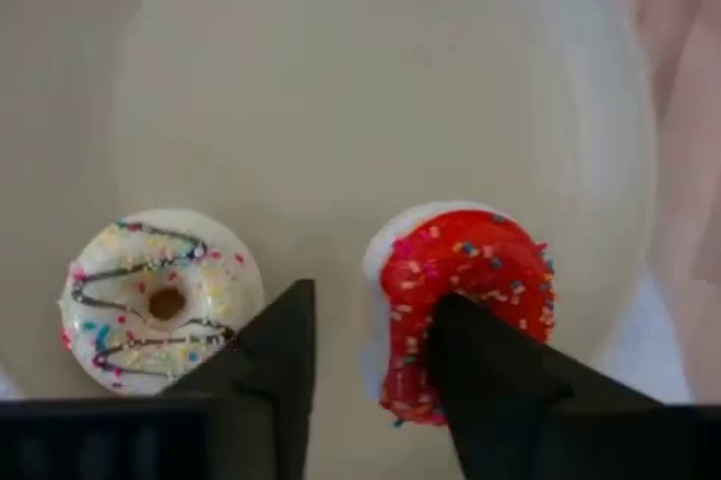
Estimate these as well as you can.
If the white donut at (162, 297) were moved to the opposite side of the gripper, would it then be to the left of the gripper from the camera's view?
no
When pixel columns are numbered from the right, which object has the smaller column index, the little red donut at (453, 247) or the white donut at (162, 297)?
the little red donut
